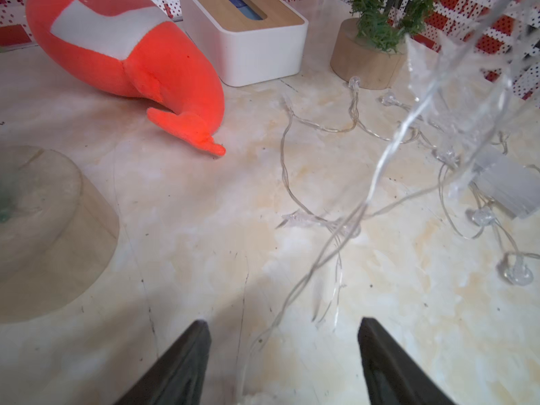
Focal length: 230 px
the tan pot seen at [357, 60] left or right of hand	right
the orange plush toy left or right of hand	left
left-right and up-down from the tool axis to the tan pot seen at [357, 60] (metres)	right 0.106, up 0.109
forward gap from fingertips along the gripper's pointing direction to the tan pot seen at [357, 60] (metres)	0.312
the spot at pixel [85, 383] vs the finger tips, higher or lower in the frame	lower
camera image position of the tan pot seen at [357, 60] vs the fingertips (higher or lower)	higher
